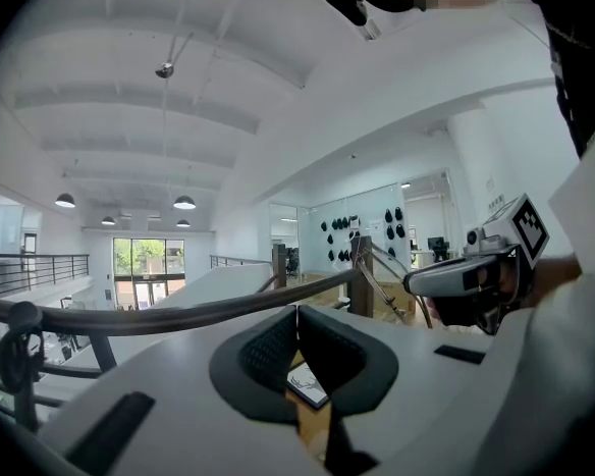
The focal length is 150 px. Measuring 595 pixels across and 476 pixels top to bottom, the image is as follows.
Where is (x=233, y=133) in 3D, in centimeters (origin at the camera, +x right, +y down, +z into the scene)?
(-139.4, -229.0, 280.5)

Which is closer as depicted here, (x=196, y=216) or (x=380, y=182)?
(x=380, y=182)

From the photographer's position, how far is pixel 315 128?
157.3 cm

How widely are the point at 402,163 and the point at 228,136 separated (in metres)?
3.73

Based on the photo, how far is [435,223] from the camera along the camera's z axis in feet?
14.89

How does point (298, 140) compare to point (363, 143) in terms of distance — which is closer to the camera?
point (363, 143)

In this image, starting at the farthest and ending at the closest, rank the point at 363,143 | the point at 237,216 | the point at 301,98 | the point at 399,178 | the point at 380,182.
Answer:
1. the point at 237,216
2. the point at 380,182
3. the point at 399,178
4. the point at 301,98
5. the point at 363,143

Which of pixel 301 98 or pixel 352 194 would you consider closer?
pixel 301 98

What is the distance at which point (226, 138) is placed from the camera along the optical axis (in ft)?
9.55

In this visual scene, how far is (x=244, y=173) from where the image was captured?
3.19 m

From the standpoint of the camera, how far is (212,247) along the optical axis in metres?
6.20

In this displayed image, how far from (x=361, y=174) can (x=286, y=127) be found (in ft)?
6.61

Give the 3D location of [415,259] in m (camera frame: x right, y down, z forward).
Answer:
(4.538, 0.867, 5.120)

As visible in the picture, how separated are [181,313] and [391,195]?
11.206ft

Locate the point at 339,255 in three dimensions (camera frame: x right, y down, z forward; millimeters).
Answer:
(1031, 427, 3682)

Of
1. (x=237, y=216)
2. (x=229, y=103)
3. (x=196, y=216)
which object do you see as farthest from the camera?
(x=196, y=216)

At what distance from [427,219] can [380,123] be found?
221.05 inches

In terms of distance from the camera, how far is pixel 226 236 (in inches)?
187.71

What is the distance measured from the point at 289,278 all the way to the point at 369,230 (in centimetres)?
335.1

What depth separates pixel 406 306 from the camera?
2131mm

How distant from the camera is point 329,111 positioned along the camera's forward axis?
139.6cm

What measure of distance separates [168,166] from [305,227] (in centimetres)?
418.3

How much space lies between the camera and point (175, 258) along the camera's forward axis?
5435 mm
